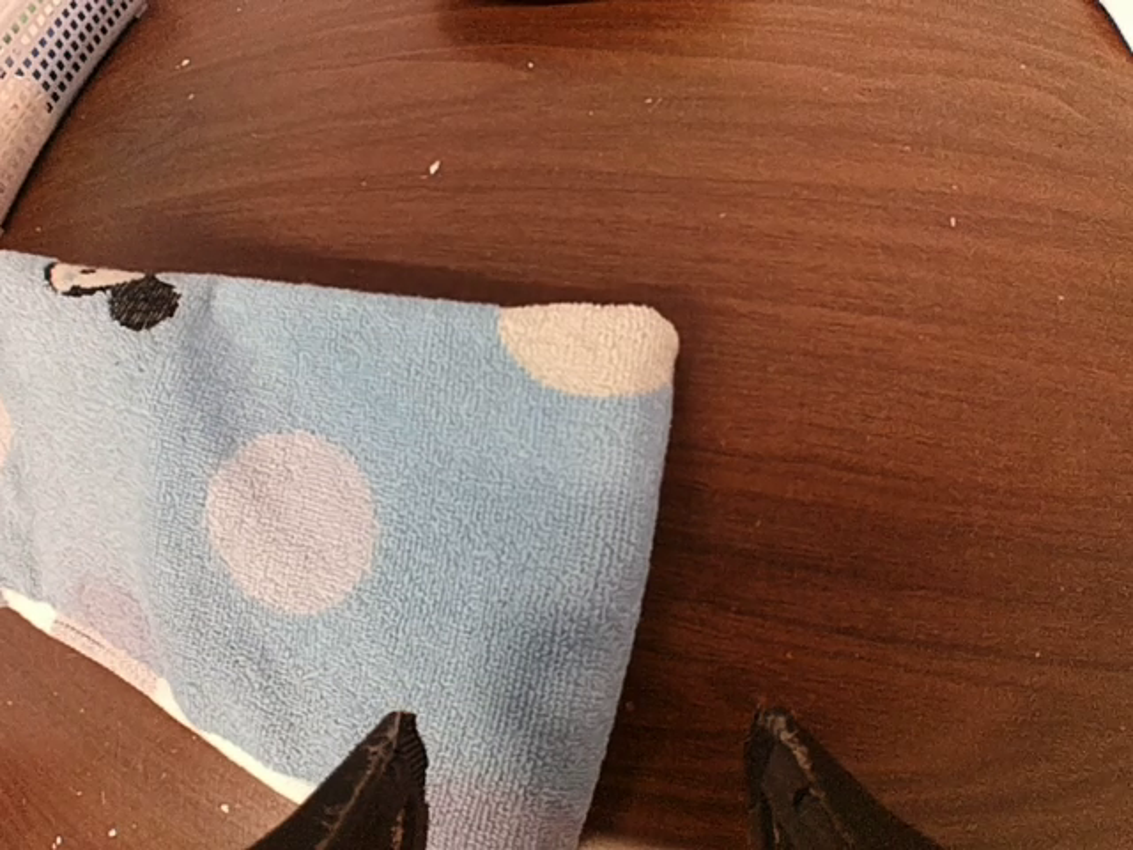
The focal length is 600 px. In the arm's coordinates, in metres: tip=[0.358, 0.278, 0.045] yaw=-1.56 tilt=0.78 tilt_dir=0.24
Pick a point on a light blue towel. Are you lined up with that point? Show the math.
Light blue towel: at (316, 512)
Spot straight below the gripper: (605, 726)
Gap right in the image: about -0.066 m
Gap up in the image: about 0.045 m
Image right, in the arm's axes = (cos(yaw), sin(yaw)) = (cos(-1.56), sin(-1.56)) = (0.011, -1.000)
Image up, in the arm's axes = (-sin(yaw), cos(yaw)) = (1.000, 0.011)
Move = gap right * image right + gap up * image up = -0.066 * (0.011, -1.000) + 0.045 * (1.000, 0.011) = (0.044, 0.066) m
Goal = tip + move = (0.358, 0.278) + (0.044, 0.066) = (0.402, 0.344) m
Length of the move = sqrt(0.044^2 + 0.066^2) = 0.079 m
Lined up (within 0.02 m)? 0.079 >= 0.02, so no
